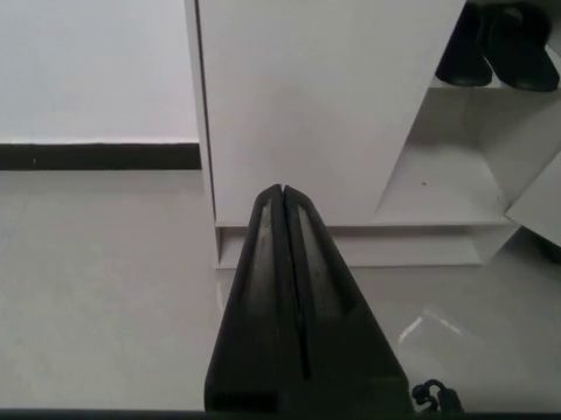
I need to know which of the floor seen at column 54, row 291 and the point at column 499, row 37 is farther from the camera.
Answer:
That would be the floor seen at column 54, row 291.
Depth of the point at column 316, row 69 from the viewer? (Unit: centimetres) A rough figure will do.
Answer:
About 34 cm from the camera.
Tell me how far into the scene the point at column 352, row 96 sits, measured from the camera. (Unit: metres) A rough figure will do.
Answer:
Close to 0.37 m.
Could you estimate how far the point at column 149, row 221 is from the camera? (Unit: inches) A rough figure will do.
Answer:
Around 25 in.
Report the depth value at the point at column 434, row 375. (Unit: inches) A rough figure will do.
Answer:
Approximately 21 in.
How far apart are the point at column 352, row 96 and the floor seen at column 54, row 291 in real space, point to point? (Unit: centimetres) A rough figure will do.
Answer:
Approximately 50 cm.
